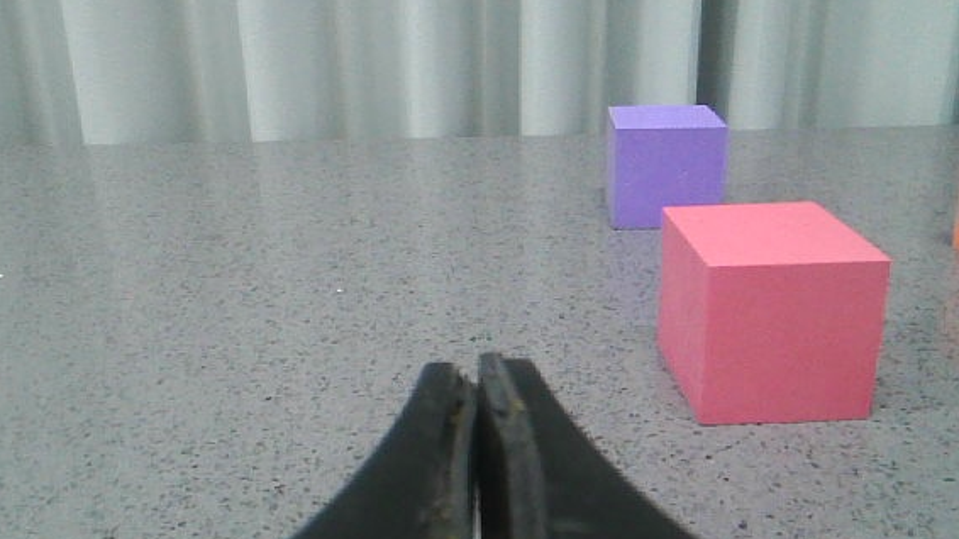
### Moving the red-pink cube at (771, 288) so it sits at the purple cube at (666, 150): farther from the camera, or closer to the camera?
farther

### Can you tell me if the red-pink cube at (771, 288) is too wide for a gripper that opens to 180 millimeters? Answer yes or no.
no

### For the red-pink cube at (771, 288) to reach the purple cube at (666, 150), which vertical direction in the image does it need to move?
up

